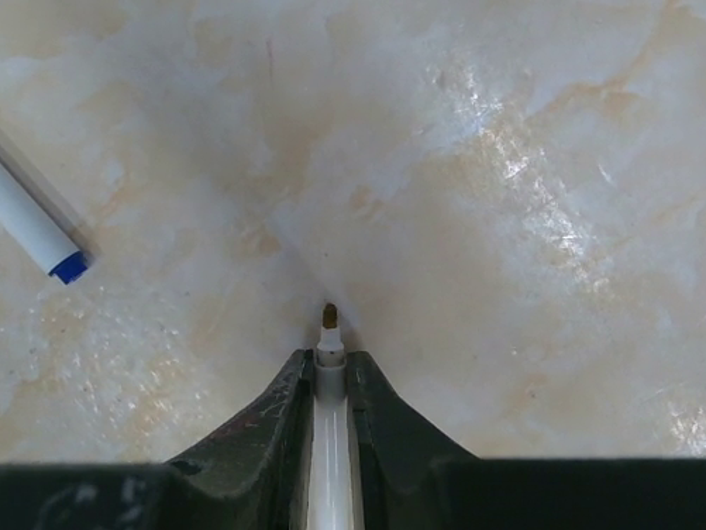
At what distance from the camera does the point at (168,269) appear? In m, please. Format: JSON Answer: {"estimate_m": 0.145}
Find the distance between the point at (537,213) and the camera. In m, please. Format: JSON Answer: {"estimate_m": 0.138}
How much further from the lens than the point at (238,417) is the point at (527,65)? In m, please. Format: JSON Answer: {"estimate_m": 0.033}
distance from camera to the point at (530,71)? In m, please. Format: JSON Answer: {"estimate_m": 0.130}
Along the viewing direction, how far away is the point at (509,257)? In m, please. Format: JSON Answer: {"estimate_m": 0.141}
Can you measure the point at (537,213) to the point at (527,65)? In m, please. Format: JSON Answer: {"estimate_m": 0.035}
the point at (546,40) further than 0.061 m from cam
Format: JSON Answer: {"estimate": true}
